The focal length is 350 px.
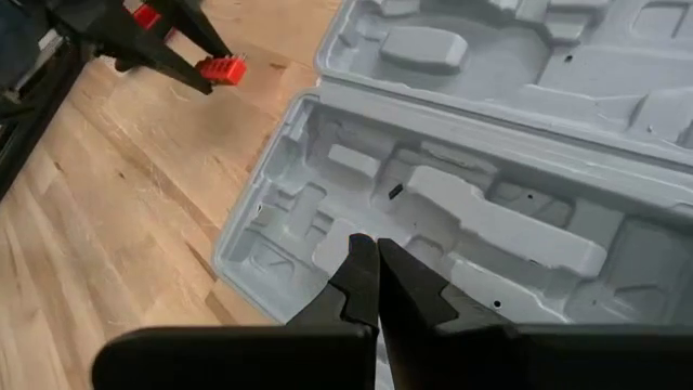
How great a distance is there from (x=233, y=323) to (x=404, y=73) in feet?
0.594

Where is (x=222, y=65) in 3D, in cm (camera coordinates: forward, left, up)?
(24.6, 8.6, 9.1)

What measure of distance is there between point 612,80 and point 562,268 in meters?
0.084

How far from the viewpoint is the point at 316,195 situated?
20.8 centimetres

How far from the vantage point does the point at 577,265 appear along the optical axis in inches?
5.04

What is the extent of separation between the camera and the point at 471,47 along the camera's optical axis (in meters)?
0.188

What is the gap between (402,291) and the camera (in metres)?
0.074

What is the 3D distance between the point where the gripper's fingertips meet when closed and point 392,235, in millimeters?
68

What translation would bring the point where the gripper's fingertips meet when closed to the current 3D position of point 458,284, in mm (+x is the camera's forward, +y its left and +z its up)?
(36, -36, -18)

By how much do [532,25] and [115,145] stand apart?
1.200 feet

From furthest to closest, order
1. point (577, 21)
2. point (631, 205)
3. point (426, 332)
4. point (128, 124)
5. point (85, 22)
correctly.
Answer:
point (128, 124) → point (85, 22) → point (577, 21) → point (631, 205) → point (426, 332)

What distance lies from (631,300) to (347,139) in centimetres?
14.9

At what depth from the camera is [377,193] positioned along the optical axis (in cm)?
19.0

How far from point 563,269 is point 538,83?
0.086 metres

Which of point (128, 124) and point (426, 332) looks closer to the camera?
point (426, 332)

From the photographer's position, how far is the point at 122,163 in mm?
329

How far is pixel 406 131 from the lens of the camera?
0.174m

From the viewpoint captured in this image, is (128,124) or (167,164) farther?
(128,124)

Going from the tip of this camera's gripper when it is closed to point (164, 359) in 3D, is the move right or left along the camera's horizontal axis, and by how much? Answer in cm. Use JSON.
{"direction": "left", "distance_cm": 2.8}

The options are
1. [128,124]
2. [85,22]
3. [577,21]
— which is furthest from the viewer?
[128,124]

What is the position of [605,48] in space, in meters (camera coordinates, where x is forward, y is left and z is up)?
(0.153, -0.114, 0.065)

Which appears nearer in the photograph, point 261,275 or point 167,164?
point 261,275

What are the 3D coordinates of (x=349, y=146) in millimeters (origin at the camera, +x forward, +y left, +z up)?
(204, -2, 29)

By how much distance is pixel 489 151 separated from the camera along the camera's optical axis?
14.8 cm

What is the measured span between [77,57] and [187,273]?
14.40 inches

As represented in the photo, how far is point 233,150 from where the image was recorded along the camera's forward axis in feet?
0.855

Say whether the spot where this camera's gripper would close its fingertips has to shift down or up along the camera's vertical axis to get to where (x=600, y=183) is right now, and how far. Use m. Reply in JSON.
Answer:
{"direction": "up", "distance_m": 0.023}
